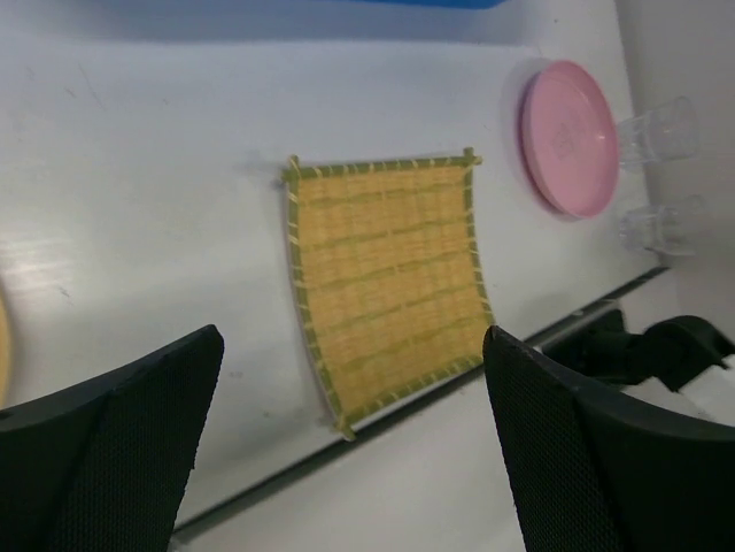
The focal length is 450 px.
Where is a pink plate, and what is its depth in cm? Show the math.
Pixel: (567, 125)
Edges: (570, 62), (570, 214)
Apparent span = 214 - 62 = 152 px
Physical span ~ 19.5 cm
Distance = focal length * physical span / apparent span = 450 * 19.5 / 152 = 57.7 cm
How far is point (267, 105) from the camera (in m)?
0.348
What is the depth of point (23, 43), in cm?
26.2
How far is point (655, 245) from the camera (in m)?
0.700
